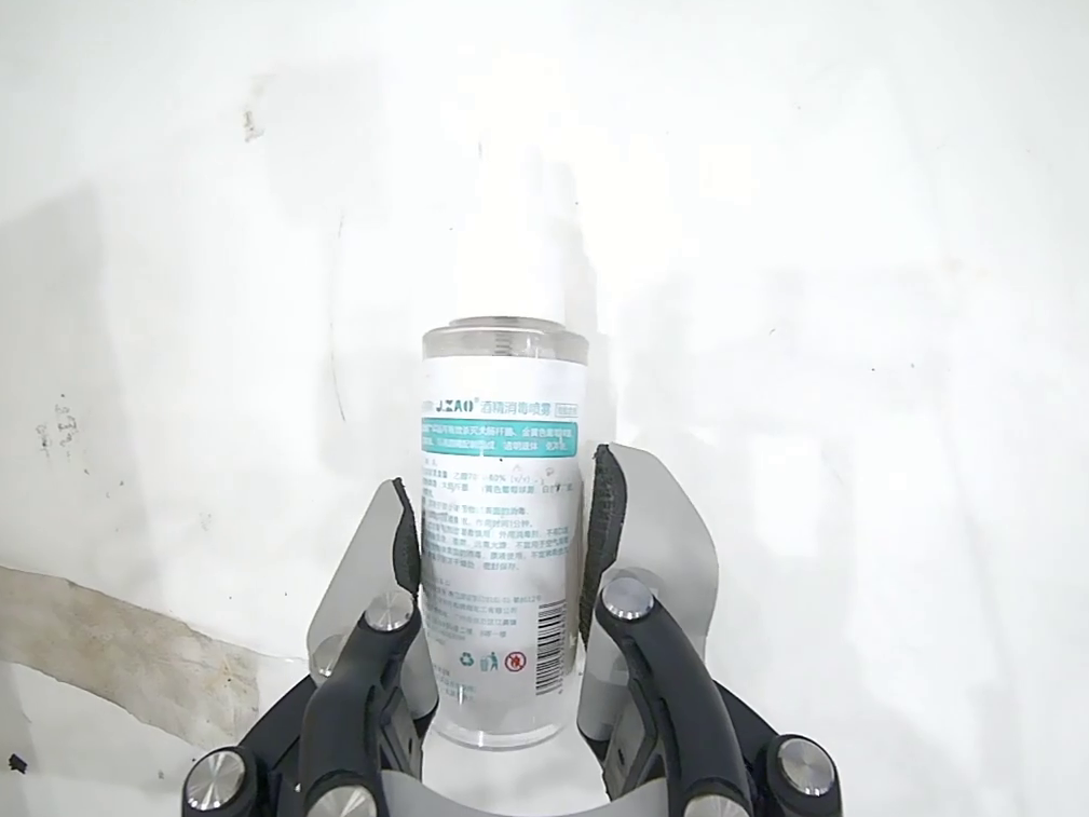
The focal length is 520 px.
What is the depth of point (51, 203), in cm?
18.5
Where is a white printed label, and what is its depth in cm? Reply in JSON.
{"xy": [499, 424], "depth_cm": 9.3}
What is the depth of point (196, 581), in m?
0.183
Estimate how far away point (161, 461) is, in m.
0.182
